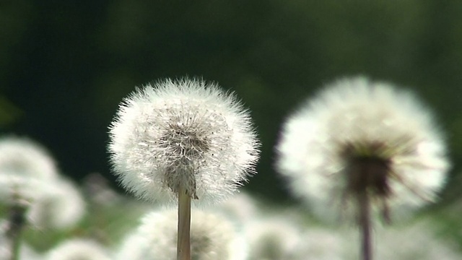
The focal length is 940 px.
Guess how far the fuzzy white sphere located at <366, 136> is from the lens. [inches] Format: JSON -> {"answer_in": 9}
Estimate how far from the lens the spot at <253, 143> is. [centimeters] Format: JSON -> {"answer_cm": 27}
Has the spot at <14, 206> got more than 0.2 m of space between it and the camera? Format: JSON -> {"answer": true}
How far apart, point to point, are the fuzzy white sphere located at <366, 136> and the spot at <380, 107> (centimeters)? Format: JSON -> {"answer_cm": 2}
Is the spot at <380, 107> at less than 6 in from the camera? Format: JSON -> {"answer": false}
